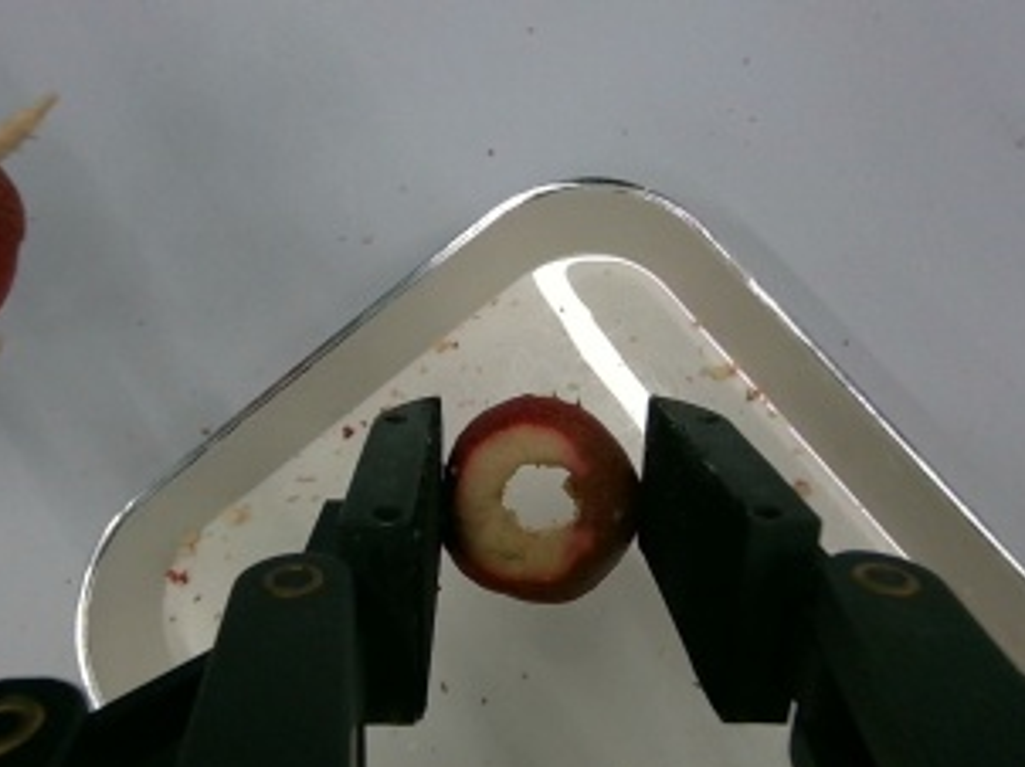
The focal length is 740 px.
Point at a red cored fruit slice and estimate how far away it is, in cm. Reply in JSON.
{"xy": [544, 565], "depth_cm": 8.4}
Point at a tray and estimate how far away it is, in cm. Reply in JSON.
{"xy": [585, 300], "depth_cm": 15.8}
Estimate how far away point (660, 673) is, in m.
0.142
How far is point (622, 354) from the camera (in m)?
0.155
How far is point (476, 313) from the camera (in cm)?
16.2
